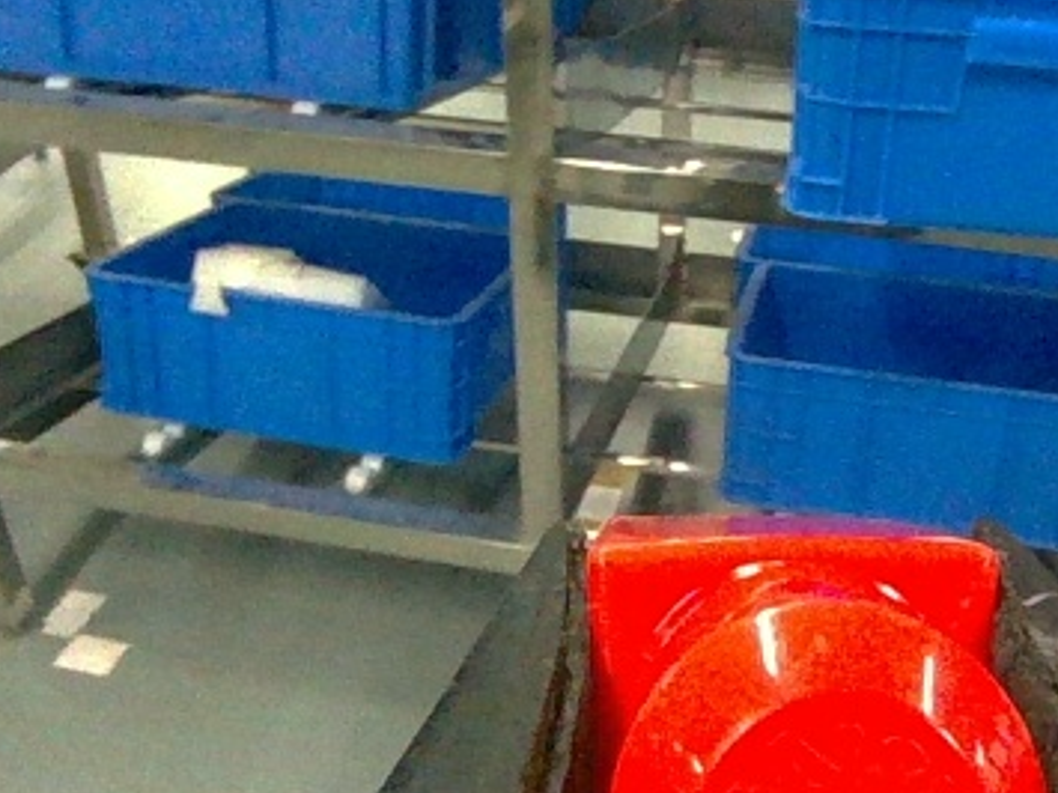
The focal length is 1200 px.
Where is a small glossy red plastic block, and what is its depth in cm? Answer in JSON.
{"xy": [818, 767], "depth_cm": 6.9}
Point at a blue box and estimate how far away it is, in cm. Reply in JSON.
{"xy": [1002, 73], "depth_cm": 74.9}
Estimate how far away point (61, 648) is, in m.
1.372
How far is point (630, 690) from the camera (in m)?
0.085
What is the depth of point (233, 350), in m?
1.258
